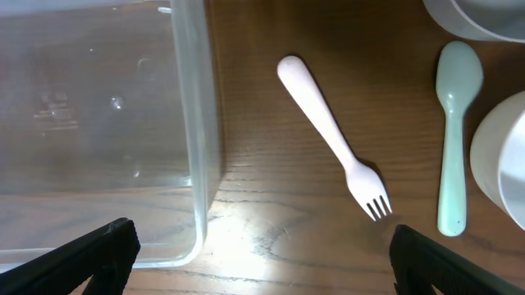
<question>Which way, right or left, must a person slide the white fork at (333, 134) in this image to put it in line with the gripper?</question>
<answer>left</answer>
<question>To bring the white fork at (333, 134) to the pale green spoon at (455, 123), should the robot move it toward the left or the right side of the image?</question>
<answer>right</answer>
